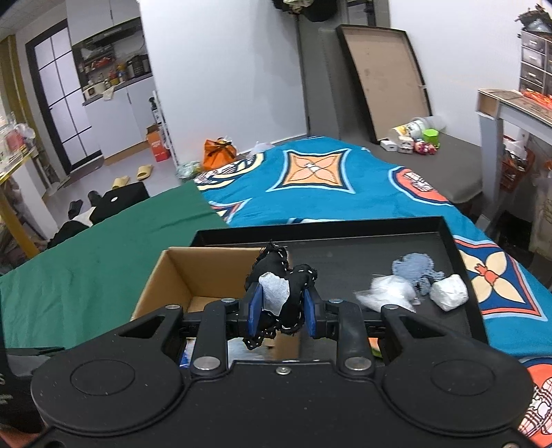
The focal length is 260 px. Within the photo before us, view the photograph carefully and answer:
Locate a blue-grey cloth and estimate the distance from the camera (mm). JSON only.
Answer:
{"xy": [414, 267], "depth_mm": 298}

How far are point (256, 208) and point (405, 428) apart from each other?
0.466 meters

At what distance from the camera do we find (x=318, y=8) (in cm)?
87.7

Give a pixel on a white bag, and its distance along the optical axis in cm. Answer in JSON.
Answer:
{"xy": [390, 293], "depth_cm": 26.5}

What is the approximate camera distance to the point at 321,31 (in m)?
0.592

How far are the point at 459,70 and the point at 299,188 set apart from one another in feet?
2.307

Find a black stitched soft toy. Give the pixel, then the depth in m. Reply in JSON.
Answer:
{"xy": [293, 293], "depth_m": 0.118}

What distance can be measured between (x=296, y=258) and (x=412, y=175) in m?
0.328

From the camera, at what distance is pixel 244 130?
1484 millimetres

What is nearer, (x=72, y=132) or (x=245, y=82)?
(x=245, y=82)

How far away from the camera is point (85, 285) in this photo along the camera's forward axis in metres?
0.385

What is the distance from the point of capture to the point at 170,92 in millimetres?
1186

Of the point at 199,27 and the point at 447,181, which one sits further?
the point at 199,27

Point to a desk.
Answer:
[511,107]

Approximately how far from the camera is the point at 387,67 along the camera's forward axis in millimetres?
694

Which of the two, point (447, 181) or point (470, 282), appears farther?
point (447, 181)

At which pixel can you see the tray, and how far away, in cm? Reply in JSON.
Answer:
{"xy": [345, 231], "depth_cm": 37.1}

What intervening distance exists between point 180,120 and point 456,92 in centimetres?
135.5

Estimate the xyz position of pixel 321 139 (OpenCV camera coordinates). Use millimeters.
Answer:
(104, -240, 676)

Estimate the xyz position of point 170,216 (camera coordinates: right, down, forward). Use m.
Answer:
(-0.240, -0.020, 0.511)

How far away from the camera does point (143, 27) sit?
0.879 meters

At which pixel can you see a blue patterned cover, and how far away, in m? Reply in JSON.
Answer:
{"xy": [328, 186], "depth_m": 0.506}

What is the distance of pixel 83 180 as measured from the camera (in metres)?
2.019
